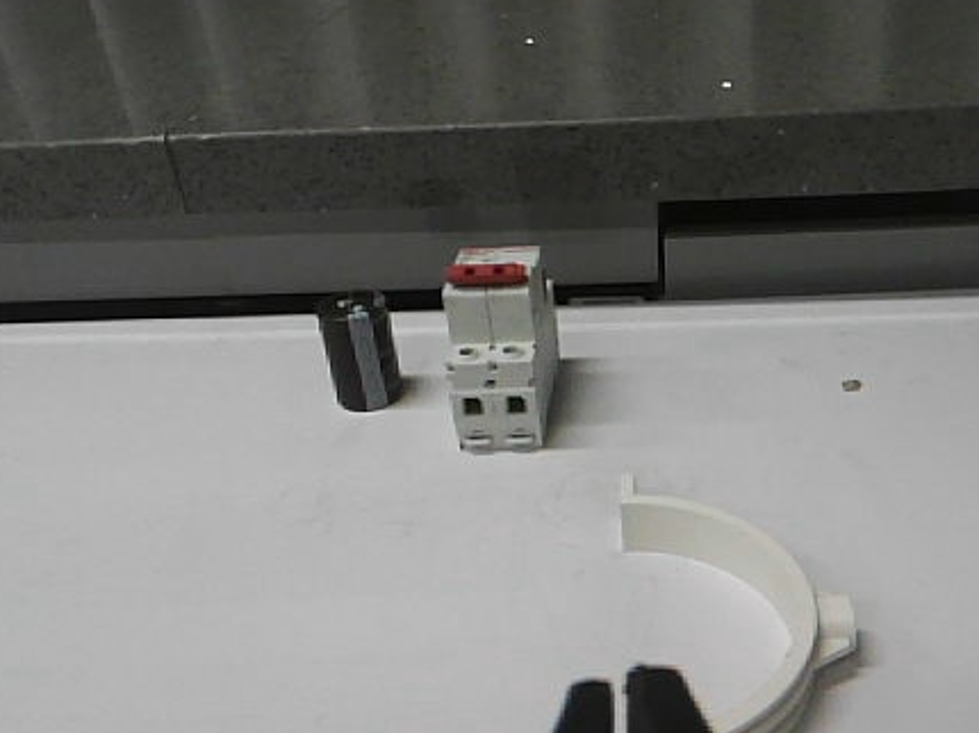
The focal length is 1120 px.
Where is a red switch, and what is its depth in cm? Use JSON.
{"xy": [499, 358], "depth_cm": 43.8}
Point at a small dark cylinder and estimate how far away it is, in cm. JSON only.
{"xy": [360, 351], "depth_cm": 47.9}
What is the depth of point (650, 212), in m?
0.55
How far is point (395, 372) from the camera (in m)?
0.50
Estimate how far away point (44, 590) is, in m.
0.40
